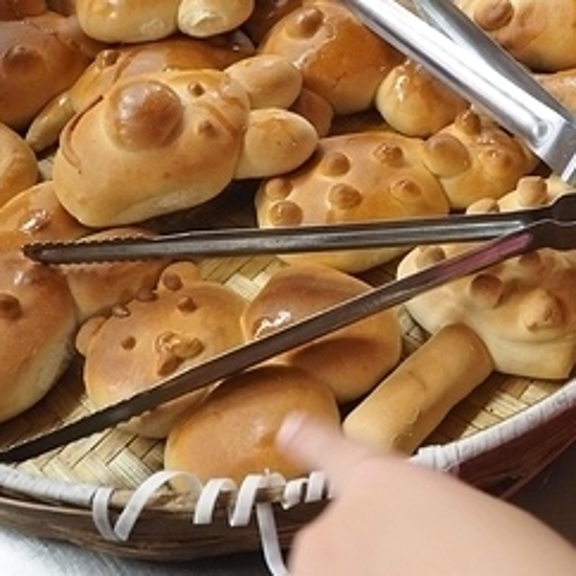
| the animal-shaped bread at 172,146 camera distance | 62 cm |
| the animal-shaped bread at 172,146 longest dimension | 13 cm |
